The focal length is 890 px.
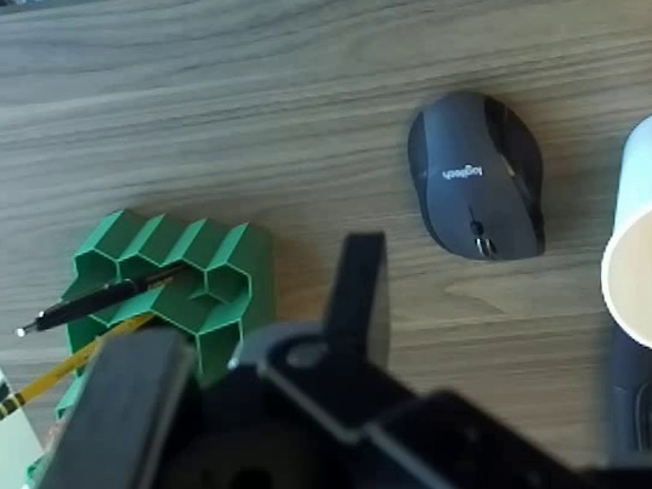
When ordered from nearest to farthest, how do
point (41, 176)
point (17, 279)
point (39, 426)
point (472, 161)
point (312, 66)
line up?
point (472, 161)
point (312, 66)
point (41, 176)
point (17, 279)
point (39, 426)

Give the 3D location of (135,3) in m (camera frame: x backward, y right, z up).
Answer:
(-0.490, -0.100, 0.130)

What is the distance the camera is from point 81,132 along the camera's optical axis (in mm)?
544

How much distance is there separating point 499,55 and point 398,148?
0.266 feet

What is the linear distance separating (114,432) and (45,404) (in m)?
0.591

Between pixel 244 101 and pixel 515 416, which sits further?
pixel 515 416

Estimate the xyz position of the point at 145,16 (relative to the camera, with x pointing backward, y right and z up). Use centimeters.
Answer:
(-49.3, -9.6, 12.4)

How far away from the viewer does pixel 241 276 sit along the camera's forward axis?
53.4 cm

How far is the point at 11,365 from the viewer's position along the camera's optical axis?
2.182ft

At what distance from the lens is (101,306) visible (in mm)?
502

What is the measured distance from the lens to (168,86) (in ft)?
1.683

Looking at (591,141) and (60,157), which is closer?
(591,141)

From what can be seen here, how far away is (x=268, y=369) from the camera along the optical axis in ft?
0.379

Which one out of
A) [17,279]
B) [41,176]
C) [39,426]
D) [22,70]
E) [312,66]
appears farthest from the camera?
[39,426]

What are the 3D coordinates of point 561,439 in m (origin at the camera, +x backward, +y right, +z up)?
(-0.580, 0.154, -0.129)

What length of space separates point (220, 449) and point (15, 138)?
482 millimetres

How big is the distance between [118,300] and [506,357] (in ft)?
0.758

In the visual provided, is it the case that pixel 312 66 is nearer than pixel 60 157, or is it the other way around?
pixel 312 66

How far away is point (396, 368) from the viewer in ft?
1.906

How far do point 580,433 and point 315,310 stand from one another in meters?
0.190

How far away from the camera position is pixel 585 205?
48.5cm

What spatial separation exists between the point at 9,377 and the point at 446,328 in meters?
0.320

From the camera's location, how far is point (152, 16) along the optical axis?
1.613 ft
